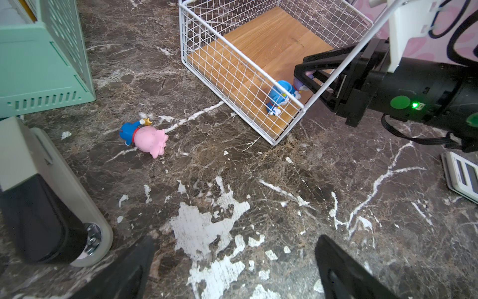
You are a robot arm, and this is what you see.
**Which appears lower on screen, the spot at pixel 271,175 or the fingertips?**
the fingertips

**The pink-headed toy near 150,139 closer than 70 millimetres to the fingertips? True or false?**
false

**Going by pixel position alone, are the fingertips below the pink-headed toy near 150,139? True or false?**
true

